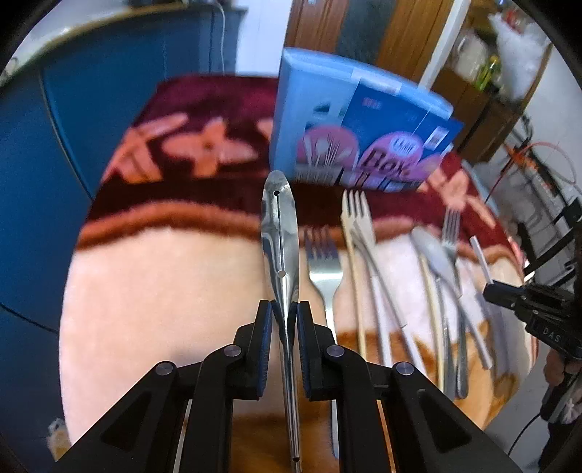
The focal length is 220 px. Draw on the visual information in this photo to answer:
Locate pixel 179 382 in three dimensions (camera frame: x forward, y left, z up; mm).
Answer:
(62, 37, -47)

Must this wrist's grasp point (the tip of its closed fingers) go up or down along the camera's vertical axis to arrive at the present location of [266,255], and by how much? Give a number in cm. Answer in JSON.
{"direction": "up", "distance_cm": 3.1}

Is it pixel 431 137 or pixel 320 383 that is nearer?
pixel 320 383

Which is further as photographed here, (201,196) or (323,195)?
(323,195)

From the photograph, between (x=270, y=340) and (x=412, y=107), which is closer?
(x=270, y=340)

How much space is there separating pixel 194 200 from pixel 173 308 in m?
0.084

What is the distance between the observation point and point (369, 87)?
11.2 centimetres

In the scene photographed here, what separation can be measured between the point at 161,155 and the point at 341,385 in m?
0.240

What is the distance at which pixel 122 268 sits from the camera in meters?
0.126

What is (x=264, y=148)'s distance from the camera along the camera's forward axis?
214 mm

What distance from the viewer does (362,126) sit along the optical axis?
0.141 meters

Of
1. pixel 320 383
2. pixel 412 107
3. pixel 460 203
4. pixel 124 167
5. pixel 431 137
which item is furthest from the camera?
pixel 460 203

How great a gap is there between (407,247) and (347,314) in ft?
0.282

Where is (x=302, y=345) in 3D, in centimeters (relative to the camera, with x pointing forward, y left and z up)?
(8.4, -0.7, -3.9)

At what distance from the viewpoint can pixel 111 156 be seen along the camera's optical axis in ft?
1.510

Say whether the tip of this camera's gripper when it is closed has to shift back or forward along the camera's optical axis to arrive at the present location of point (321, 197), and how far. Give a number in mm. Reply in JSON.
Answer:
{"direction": "forward", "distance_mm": 54}

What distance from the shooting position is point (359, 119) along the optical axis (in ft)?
0.448

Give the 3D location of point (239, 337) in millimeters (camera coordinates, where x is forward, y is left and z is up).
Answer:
(87, 19, -36)

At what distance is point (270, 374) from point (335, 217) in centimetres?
12.5

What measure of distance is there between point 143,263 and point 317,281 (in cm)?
11.9

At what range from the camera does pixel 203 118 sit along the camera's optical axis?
8.85 inches

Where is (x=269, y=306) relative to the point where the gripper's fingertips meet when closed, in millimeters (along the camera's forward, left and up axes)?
(-19, 8, 5)

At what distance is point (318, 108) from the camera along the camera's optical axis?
13.3cm

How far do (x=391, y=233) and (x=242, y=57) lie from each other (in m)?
1.501

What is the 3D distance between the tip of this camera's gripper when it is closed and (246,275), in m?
0.032

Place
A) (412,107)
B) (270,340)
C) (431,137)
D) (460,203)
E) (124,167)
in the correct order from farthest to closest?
(460,203)
(124,167)
(431,137)
(412,107)
(270,340)

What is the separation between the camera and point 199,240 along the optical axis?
146 mm
